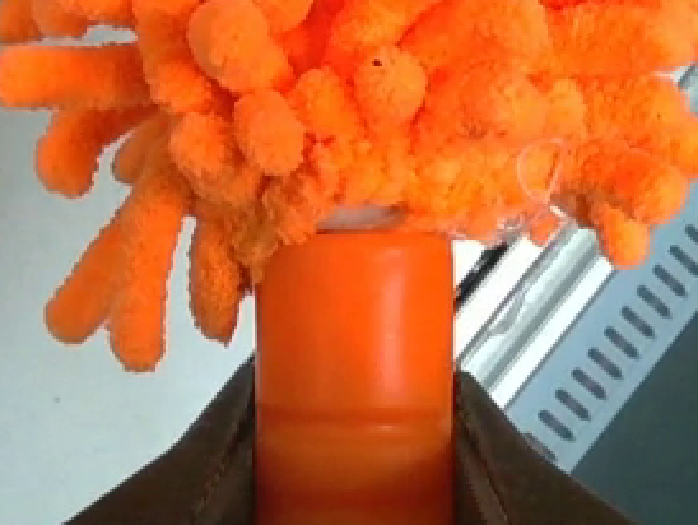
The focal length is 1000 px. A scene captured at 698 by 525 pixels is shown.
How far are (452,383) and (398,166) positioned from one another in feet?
0.098

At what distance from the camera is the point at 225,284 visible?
0.412 feet

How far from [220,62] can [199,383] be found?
0.292m

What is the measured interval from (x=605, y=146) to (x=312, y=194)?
0.035 meters

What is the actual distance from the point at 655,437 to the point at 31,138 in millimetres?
277

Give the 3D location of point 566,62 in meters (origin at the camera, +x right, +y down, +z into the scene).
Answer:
(0.024, -0.022, 0.109)

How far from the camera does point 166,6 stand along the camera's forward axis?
4.34 inches

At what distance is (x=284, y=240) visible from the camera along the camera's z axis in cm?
11.8

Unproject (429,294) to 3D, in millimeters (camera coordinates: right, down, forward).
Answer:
(10, 4, 119)

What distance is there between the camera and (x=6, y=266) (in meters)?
0.372

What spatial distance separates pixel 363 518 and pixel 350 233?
1.29 inches

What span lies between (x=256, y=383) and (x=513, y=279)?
0.291 metres

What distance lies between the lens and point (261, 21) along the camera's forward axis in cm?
10.6

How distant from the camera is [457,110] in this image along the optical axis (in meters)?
0.105

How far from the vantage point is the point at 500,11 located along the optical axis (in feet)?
0.334

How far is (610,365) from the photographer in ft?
1.352

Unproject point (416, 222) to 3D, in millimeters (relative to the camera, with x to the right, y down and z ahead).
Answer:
(8, -5, 116)

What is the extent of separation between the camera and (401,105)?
0.348 ft
